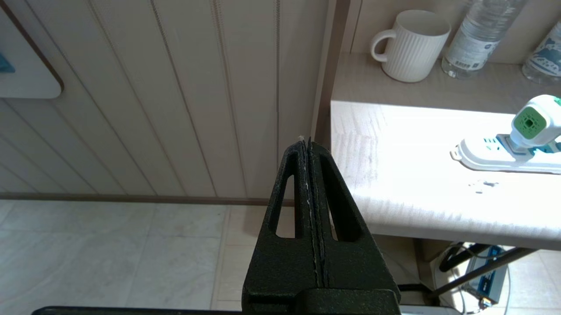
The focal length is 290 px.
Could you estimate how far the tiled floor at (110, 249) is from the camera? I need it in m.
about 1.136 m
How far does point (62, 158) lie from the point of view of this shot? I need it in m.
about 1.062 m
Find the real distance, not the image one, between point (62, 158) and the tiled floor at (110, 249). I need it in m.
about 0.397 m
Can you tell if point (265, 138) is more than 2 m away from the camera? Reply YES or NO.
NO
Point (121, 118) — depth? I need it in m.
about 0.867 m
Please tell me whether point (60, 168) or point (158, 42) is farther from the camera.
point (60, 168)
depth from camera for point (211, 292)
I need it in m.
about 1.038 m
